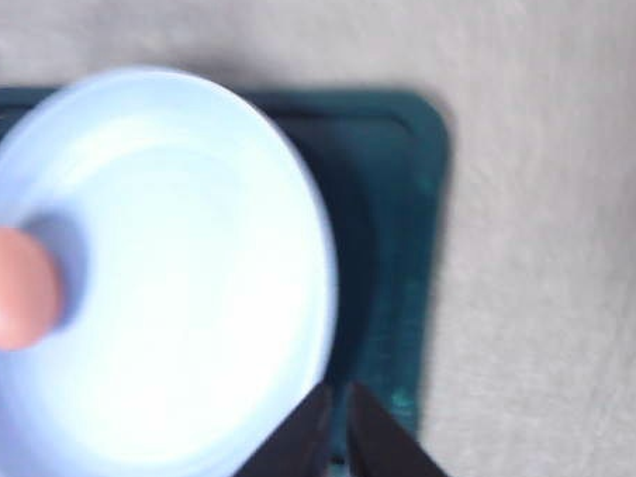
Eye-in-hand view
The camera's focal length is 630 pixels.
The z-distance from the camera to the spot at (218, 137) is 0.27 meters.
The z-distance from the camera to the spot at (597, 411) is 0.22 meters.
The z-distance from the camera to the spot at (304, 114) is 0.27 meters.
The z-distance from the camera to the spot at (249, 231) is 0.27 meters.
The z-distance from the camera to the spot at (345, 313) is 0.26 meters.
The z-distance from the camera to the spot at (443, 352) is 0.24 meters.
